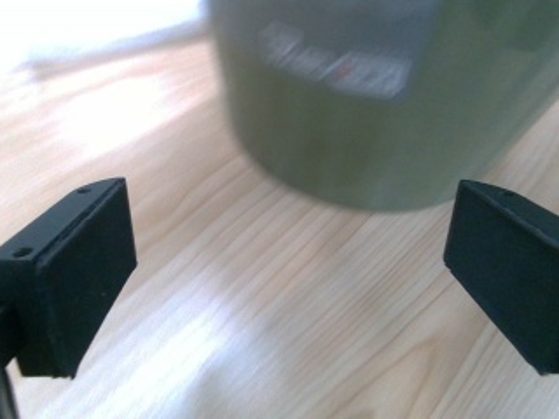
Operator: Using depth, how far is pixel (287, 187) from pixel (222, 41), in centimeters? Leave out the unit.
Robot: 7.7
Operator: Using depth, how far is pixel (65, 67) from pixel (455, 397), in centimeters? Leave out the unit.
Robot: 29.0
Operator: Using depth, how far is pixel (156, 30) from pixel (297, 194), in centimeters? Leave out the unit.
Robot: 18.1
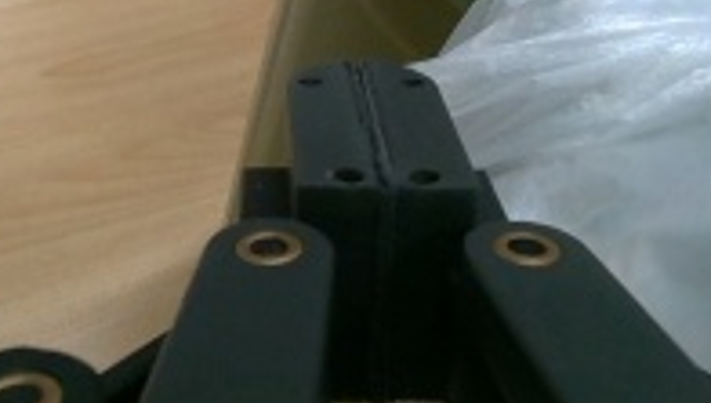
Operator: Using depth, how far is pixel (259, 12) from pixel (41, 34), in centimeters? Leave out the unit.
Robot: 11.7
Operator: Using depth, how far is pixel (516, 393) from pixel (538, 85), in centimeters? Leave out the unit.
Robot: 5.7
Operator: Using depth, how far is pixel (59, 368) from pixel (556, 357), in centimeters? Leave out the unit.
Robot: 4.0
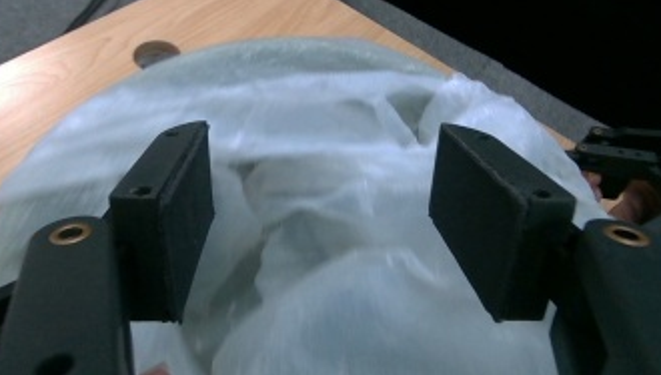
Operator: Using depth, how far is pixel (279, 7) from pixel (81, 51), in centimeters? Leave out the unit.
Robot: 23.8
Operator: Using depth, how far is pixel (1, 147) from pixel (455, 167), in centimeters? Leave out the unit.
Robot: 38.5
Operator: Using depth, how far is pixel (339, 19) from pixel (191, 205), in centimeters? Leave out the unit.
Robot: 50.7
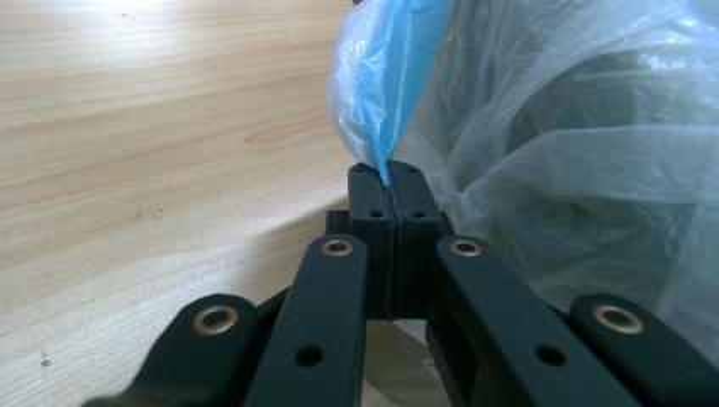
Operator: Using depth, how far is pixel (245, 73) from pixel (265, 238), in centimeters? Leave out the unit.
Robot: 14.2
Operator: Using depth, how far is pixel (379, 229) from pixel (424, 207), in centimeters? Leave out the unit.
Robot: 1.4
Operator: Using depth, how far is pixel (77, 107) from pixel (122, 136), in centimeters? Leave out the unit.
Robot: 3.2
